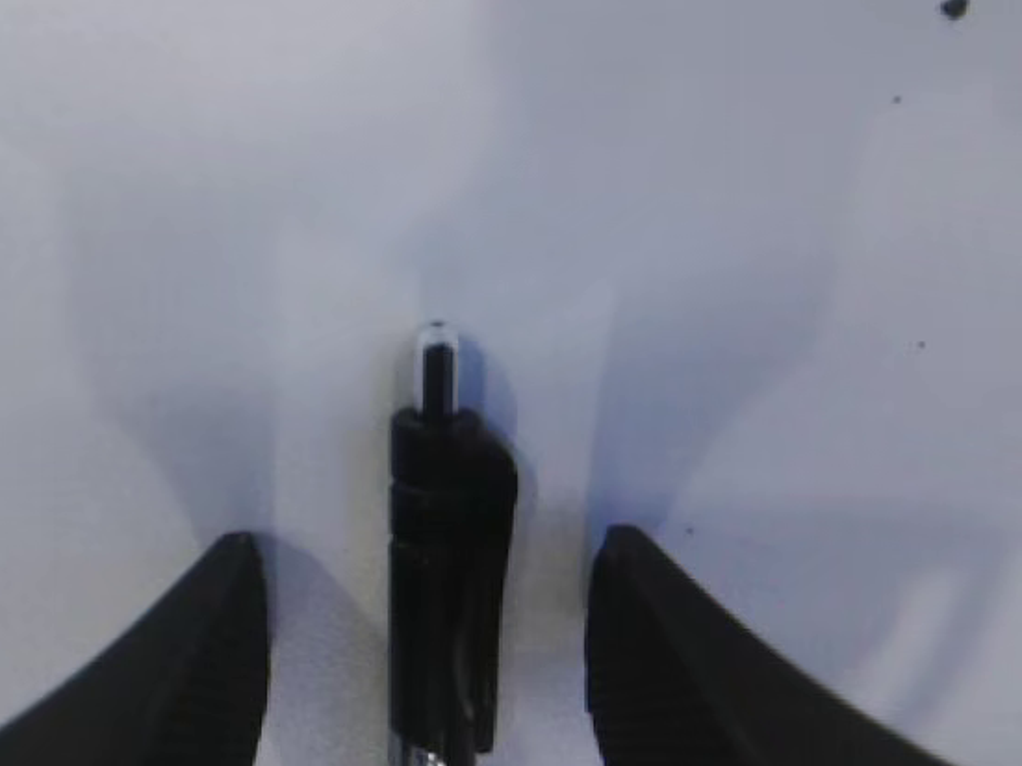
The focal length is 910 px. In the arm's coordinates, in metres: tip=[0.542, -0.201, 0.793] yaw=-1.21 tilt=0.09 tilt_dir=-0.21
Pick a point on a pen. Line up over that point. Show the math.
Pen: pixel (447, 568)
Where the gripper would land: (423, 556)
Offset right in the image ≈ 0.002 m
Offset up in the image ≈ 0.003 m
Image right, in the arm's axes = (cos(yaw), sin(yaw)) = (cos(-1.21), sin(-1.21)) = (0.353, -0.936)
Image up, in the arm's axes = (-sin(yaw), cos(yaw)) = (0.936, 0.353)
Move = offset right × image right + offset up × image up = 0.002 × (0.353, -0.936) + 0.003 × (0.936, 0.353) = (0.004, -0.001) m
Goal = tip + move = (0.542, -0.201) + (0.004, -0.001) = (0.546, -0.202) m
Distance to move = √(0.004² + (-0.001)²) = 0.004 m
Lined up already (within 0.02 m)? 0.004 < 0.02, so yes
